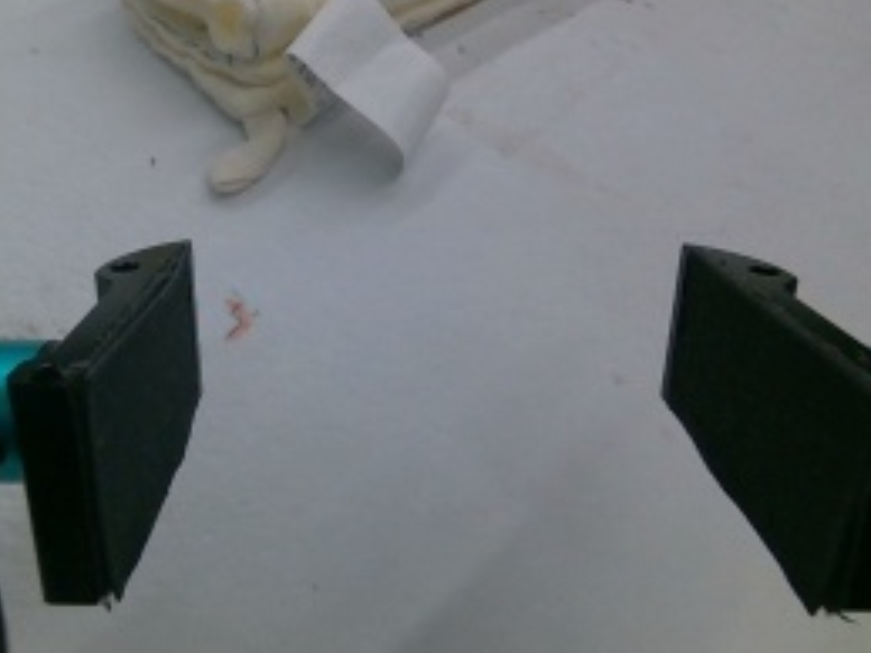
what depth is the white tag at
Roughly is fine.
18 centimetres

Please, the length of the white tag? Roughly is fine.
4 centimetres

